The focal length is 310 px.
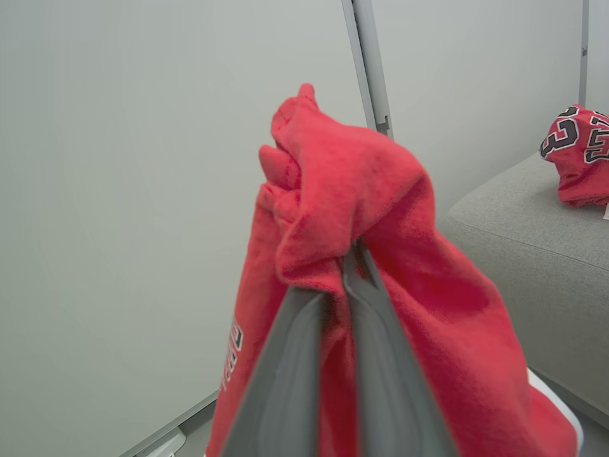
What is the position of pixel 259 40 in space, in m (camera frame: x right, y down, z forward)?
(-0.082, -0.346, 0.569)

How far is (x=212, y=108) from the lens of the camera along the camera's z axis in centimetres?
56.9

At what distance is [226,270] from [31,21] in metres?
0.484

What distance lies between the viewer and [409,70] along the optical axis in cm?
72.9

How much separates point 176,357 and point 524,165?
0.829 metres

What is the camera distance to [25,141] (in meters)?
0.471

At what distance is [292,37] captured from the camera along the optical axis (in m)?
0.592

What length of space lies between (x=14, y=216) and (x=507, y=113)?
4.115 feet

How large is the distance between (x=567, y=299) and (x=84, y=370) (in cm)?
78.9

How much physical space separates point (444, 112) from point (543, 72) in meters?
0.543

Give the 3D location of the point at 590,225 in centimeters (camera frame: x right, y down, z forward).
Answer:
(39.8, -0.3, 37.5)

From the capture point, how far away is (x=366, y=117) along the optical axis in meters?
0.717

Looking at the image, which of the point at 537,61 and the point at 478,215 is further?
the point at 537,61

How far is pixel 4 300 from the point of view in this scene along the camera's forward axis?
0.512 meters

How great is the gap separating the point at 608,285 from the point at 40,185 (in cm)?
79.2

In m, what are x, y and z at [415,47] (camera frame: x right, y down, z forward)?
(0.274, -0.448, 0.717)

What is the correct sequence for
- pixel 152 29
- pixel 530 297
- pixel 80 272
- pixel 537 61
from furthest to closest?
pixel 537 61 > pixel 80 272 > pixel 152 29 > pixel 530 297

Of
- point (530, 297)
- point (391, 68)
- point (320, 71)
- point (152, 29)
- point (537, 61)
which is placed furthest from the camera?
point (537, 61)

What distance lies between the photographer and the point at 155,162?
1.814 feet

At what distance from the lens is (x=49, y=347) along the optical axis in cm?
55.6

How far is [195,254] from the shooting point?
62.6cm

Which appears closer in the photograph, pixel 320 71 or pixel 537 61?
pixel 320 71

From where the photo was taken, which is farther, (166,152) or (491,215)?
(166,152)
